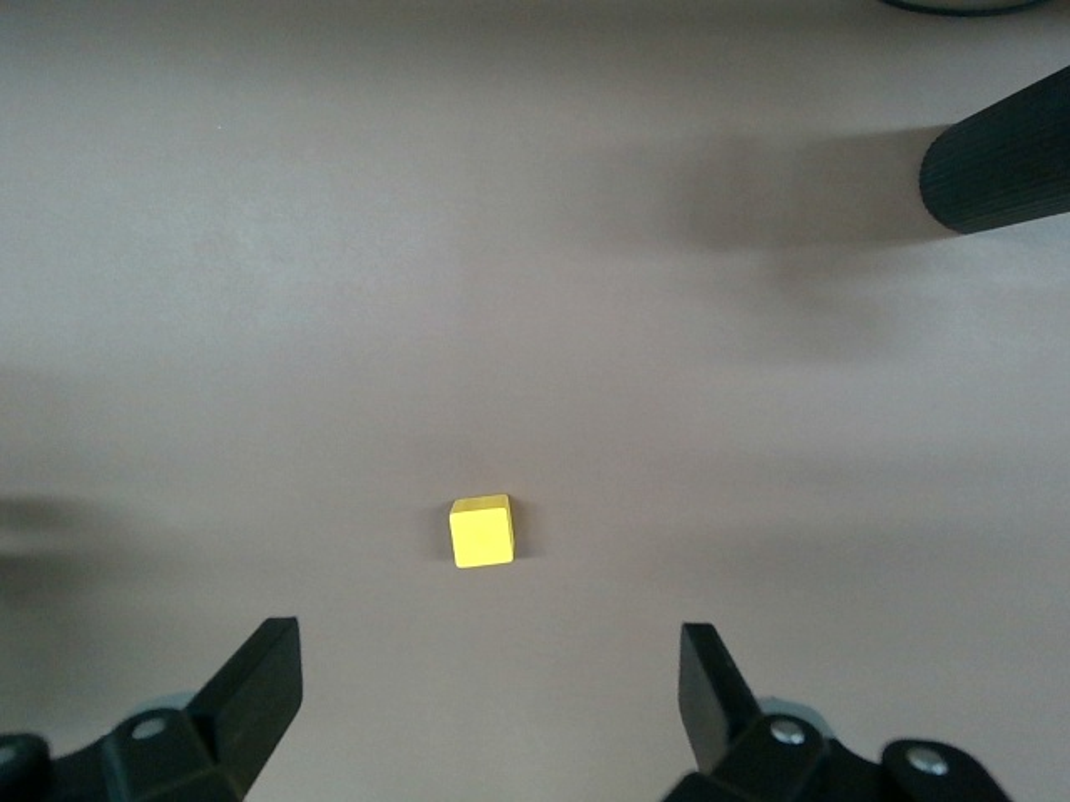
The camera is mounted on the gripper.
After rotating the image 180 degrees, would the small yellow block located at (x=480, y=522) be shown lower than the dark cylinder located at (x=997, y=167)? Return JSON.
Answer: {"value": "no"}
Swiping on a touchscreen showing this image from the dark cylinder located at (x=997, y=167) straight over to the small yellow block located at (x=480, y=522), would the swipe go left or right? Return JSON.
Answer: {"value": "left"}
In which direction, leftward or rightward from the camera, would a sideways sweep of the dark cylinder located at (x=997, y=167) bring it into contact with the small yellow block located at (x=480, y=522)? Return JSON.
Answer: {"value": "leftward"}
